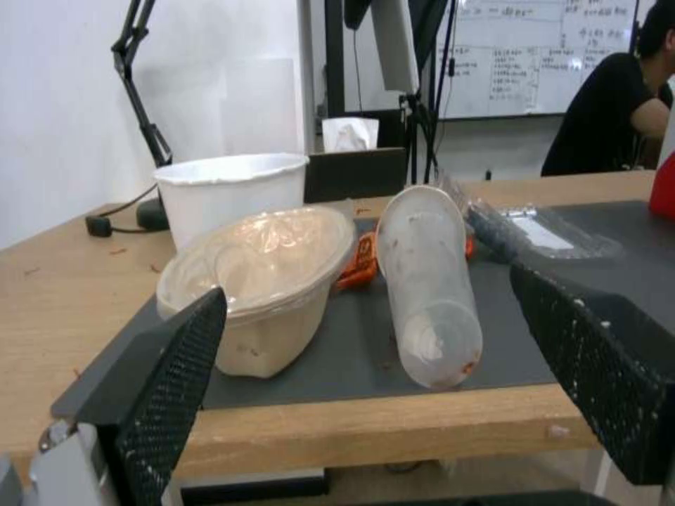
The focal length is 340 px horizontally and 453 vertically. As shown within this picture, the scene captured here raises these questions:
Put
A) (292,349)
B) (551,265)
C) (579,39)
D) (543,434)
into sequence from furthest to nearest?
(579,39) → (551,265) → (292,349) → (543,434)

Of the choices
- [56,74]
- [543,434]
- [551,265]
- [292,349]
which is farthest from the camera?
[56,74]

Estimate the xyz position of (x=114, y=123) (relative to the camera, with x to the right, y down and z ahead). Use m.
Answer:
(-0.509, -0.231, 0.781)

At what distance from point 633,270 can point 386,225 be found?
29.4cm

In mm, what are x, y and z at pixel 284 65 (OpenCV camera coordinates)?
(-110, -305, 725)

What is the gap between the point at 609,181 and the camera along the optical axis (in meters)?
0.78

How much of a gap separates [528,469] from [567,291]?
1.31 metres

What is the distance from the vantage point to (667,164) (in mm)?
529

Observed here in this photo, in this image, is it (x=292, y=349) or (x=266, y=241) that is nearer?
(x=292, y=349)

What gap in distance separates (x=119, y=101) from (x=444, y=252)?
2.658ft

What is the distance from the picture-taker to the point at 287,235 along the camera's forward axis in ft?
1.19

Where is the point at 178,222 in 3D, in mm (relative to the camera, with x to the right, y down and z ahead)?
(-202, -33, 439)

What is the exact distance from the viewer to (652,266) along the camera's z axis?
1.279 feet

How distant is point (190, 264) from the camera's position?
0.898ft

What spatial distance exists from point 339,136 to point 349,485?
853 millimetres

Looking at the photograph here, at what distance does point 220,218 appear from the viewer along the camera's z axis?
425 millimetres

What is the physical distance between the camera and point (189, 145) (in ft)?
2.62

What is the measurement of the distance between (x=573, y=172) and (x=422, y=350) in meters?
1.93

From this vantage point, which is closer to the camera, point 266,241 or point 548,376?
point 548,376

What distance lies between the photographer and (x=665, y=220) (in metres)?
0.52

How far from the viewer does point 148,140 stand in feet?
2.18

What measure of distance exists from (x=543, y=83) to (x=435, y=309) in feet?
9.35

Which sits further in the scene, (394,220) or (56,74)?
(56,74)
